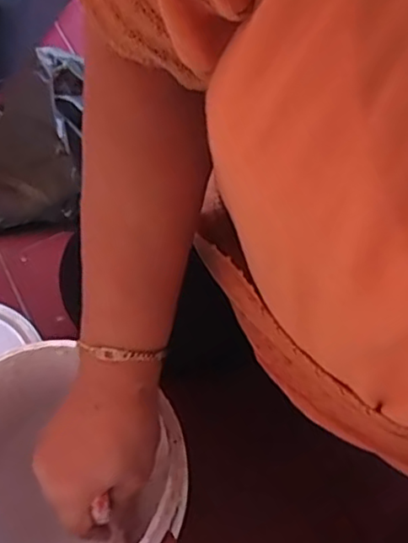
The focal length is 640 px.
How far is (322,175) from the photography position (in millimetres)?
236

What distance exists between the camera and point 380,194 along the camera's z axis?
0.729ft

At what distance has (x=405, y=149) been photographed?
211 millimetres

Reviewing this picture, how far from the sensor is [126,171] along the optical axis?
0.372 metres

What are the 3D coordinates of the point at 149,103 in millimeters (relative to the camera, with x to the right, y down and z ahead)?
(-30, -92, 358)

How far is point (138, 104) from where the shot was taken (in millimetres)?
357

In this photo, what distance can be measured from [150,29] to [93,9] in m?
0.035

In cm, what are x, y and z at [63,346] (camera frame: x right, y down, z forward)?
(-10.6, 5.7, 48.3)

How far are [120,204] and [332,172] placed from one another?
176mm

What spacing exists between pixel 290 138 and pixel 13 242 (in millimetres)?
543

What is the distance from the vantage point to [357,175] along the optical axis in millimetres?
225

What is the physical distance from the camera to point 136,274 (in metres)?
0.394

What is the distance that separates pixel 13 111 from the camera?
25.68 inches

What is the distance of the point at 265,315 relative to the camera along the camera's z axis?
37.4cm

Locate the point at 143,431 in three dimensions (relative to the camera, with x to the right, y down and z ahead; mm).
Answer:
(-38, 102, 404)

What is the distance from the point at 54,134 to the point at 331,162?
19.14 inches
